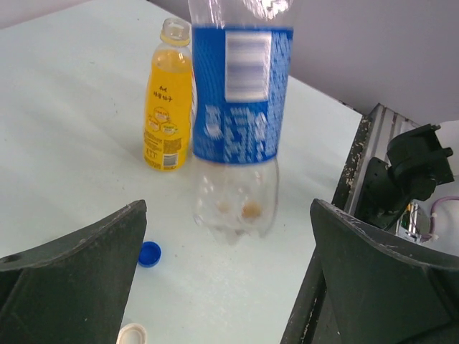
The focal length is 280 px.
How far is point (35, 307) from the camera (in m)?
0.07
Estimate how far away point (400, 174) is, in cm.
40.5
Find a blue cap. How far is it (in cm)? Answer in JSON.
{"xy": [149, 254], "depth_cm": 35.3}
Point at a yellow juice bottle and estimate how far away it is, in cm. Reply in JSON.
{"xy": [169, 107], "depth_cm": 33.7}
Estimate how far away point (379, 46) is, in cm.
62.5
